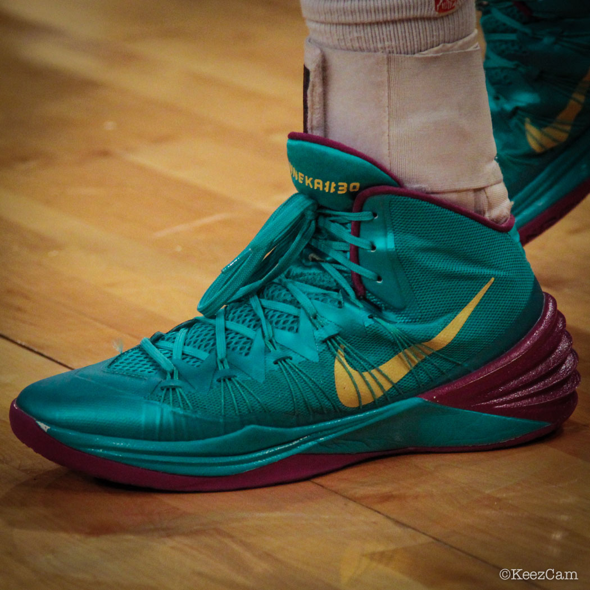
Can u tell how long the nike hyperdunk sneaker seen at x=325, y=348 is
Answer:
28.2 cm
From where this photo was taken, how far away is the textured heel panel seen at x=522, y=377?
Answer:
69.3 cm
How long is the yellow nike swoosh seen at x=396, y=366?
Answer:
10.2 cm
